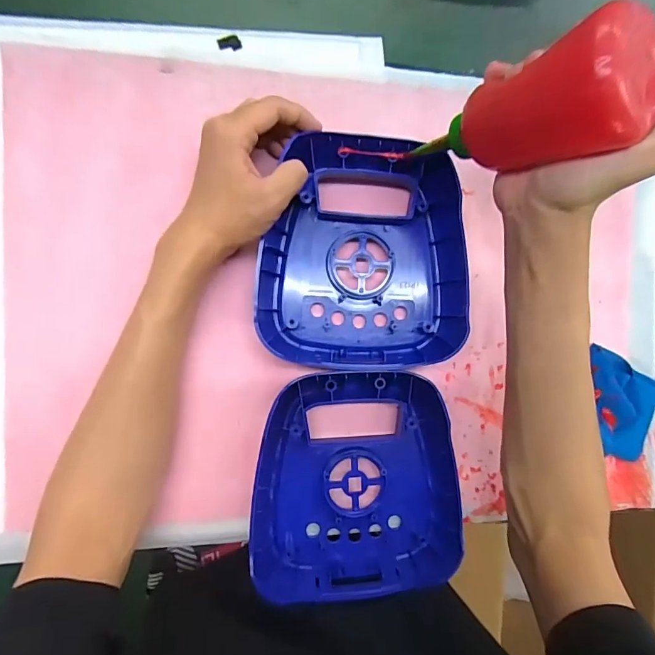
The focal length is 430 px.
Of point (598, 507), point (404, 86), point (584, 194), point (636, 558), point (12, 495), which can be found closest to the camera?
point (584, 194)

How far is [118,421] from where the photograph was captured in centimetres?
30.0

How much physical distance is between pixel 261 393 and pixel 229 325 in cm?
6.2

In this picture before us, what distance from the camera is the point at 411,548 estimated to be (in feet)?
1.196

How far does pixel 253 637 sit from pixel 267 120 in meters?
0.370

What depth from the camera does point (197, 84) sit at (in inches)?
14.20

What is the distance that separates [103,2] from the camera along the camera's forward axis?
2.297 ft

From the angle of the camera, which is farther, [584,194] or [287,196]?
[287,196]

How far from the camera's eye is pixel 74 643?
9.94 inches

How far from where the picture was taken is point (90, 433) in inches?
11.62

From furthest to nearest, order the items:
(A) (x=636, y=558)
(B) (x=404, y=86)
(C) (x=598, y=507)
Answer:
(A) (x=636, y=558)
(B) (x=404, y=86)
(C) (x=598, y=507)

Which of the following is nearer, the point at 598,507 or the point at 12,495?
the point at 598,507

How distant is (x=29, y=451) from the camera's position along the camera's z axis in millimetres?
344

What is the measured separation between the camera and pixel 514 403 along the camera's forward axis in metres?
0.308

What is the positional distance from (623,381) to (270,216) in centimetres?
34.5

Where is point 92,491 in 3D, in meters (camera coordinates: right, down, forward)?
(-0.152, 0.107, 0.288)

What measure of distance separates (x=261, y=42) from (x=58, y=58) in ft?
0.508

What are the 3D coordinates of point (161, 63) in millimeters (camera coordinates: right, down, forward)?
(-130, -208, 362)

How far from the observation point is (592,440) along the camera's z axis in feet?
0.939

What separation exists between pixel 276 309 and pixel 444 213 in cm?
15.9

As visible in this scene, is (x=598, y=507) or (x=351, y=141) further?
(x=351, y=141)

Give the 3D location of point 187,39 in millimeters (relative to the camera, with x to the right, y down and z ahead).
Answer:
(-111, -230, 366)

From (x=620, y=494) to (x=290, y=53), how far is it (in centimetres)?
50.1
